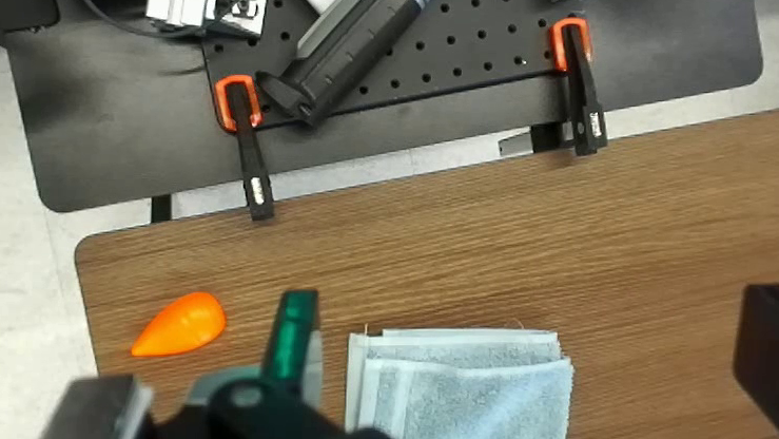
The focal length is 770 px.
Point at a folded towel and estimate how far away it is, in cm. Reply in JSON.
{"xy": [476, 404], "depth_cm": 64.1}
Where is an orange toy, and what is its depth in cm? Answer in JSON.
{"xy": [182, 326], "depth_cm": 59.1}
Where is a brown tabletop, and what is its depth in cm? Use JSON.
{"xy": [678, 221], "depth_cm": 66.3}
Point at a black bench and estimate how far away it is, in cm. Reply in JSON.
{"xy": [667, 20], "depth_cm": 65.5}
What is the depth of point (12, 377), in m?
1.325
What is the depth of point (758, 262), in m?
0.674
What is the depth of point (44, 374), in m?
1.332
